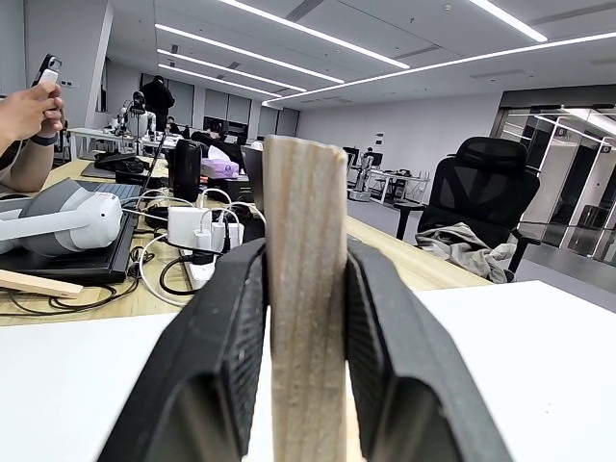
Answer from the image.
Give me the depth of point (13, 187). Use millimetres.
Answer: 783 millimetres
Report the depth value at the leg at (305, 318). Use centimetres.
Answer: 8.3 centimetres
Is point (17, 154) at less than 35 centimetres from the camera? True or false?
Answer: false
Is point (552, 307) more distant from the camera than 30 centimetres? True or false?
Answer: true
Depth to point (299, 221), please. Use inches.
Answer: 3.1 inches
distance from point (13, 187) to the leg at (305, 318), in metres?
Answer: 1.069 metres
